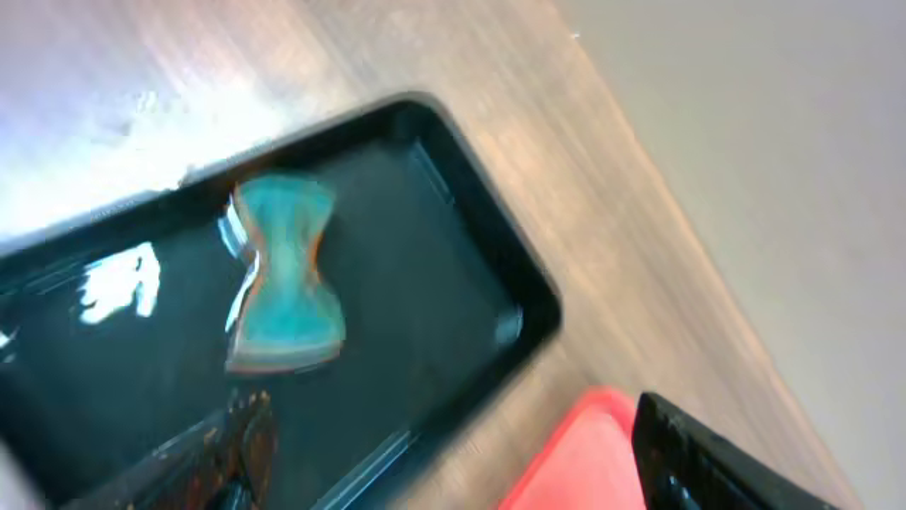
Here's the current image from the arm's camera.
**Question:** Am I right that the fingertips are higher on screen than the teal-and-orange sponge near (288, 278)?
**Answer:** no

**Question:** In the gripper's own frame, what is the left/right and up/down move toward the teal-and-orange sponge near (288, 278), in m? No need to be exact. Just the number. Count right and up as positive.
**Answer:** [-0.08, -0.04]

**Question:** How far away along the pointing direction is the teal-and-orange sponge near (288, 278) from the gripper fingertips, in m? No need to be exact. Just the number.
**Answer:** 0.14

